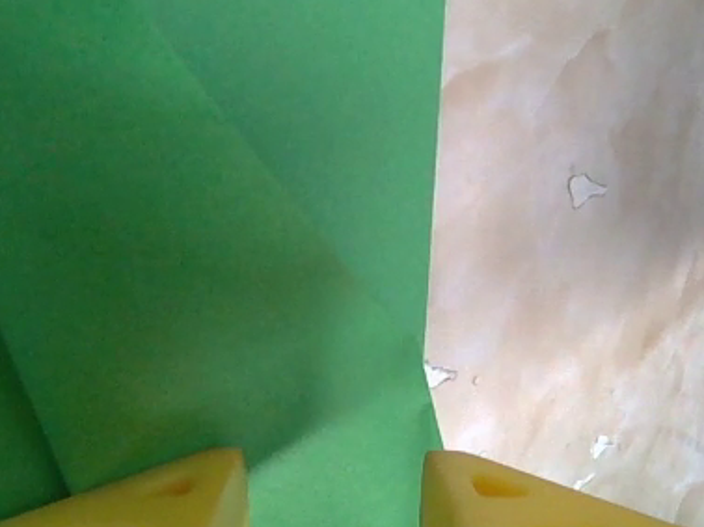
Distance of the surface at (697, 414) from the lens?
9.4 in.
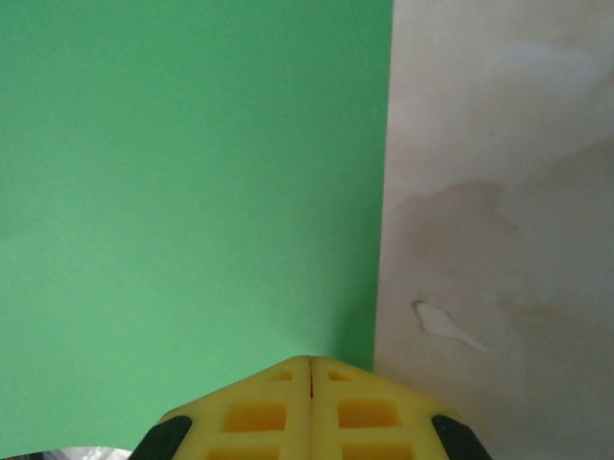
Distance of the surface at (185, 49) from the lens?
3.5 in.
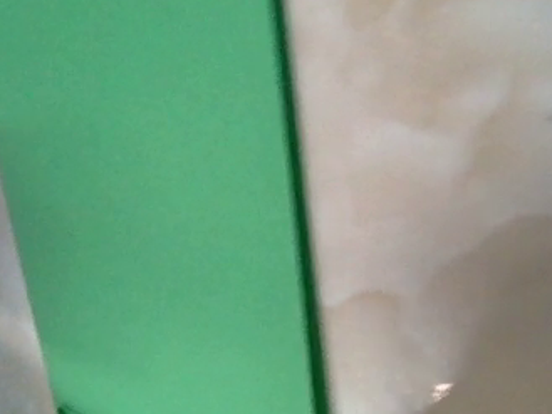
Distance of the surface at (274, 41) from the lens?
3.6 in.
